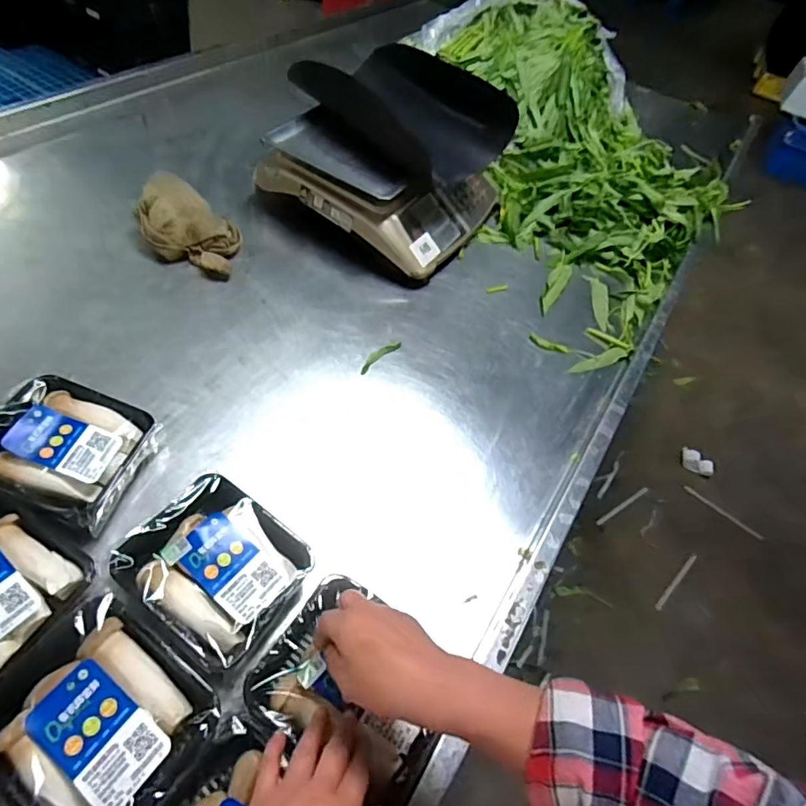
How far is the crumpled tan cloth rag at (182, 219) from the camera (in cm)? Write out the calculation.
Opposite edges: (141, 190), (231, 271)
Real size ≈ 18.4 cm
Size in the image = sqrt((231 - 141)^2 + (271 - 190)^2) = 121 px
Focal length ≈ 530 px
Distance from the camera = focal length * real size / size in the image = 530 * 18.4 / 121 = 80.6 cm
